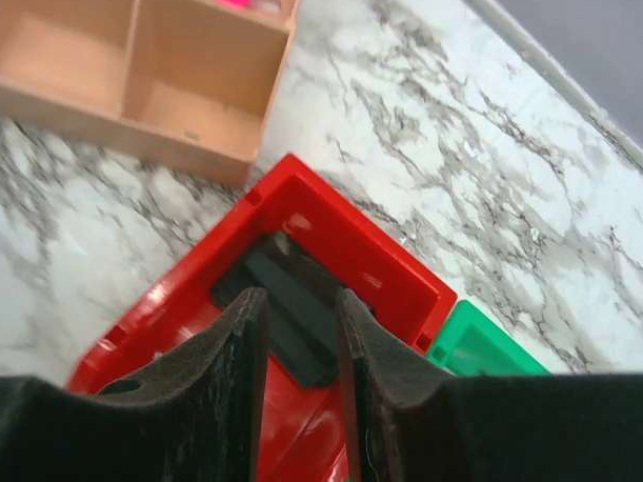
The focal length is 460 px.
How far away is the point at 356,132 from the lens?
35.2cm

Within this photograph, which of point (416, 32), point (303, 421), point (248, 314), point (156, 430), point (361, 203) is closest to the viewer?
point (156, 430)

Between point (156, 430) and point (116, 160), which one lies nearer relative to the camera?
point (156, 430)

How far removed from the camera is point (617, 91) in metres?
0.435

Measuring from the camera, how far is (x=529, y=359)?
243mm

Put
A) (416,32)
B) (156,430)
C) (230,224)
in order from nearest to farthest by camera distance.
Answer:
(156,430) → (230,224) → (416,32)

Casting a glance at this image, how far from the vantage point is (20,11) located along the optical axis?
0.263 meters

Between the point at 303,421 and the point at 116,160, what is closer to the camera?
the point at 303,421

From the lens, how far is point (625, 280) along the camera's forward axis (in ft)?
1.252

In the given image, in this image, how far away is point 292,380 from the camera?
0.914ft

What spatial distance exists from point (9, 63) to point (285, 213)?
7.36 inches

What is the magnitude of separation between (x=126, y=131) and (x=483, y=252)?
0.264 metres

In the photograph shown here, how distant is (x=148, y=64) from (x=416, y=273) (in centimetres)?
20.3

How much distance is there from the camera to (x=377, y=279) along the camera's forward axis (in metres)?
0.265

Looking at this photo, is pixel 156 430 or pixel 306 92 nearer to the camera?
pixel 156 430

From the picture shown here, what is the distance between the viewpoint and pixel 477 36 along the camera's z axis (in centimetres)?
42.5

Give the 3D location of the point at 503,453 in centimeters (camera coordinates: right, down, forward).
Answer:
(1.2, 1.4, 3.0)

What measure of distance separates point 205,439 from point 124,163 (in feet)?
0.868

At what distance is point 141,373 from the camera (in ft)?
0.267

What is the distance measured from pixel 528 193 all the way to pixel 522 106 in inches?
3.43

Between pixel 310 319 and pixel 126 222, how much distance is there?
0.130m

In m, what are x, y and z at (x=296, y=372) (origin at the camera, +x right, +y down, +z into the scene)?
(-0.015, 0.079, 0.273)

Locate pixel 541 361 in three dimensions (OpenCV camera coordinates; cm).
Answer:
(16.1, 8.9, 33.5)
